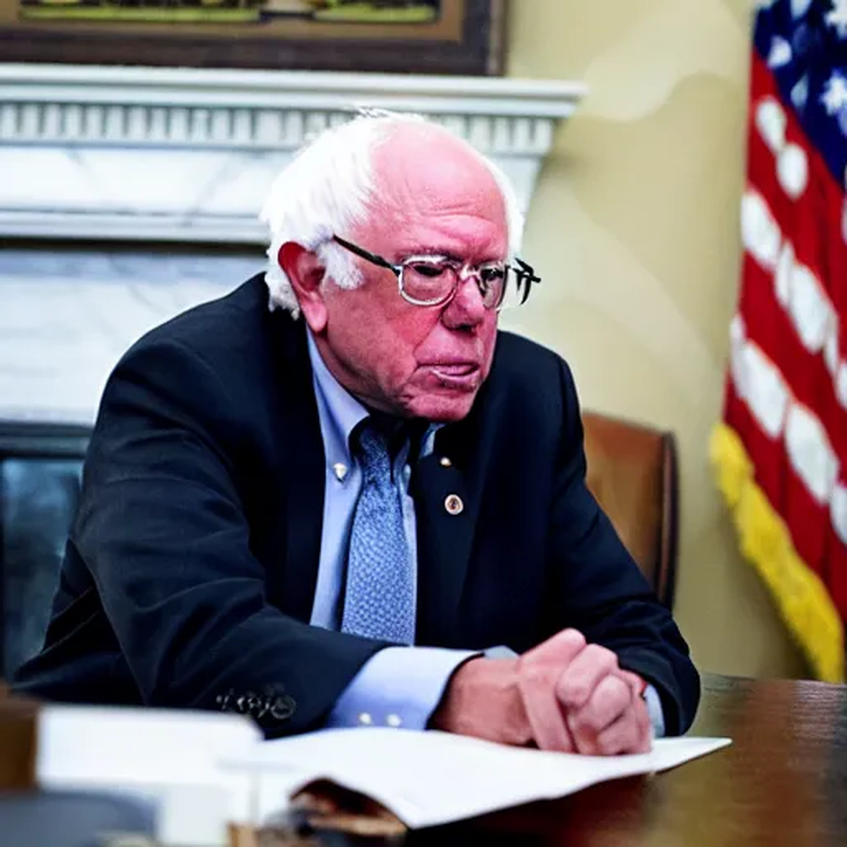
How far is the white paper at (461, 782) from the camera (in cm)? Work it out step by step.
Edge pixels: (255, 747), (692, 760)
Real size ≈ 34.7 cm
Size in pixels = sqrt((692 - 255)^2 + (760 - 747)^2) = 437 px
Focal length ≈ 1730 px
Depth = focal length * real size / size in pixels = 1730 * 34.7 / 437 = 137.4 cm
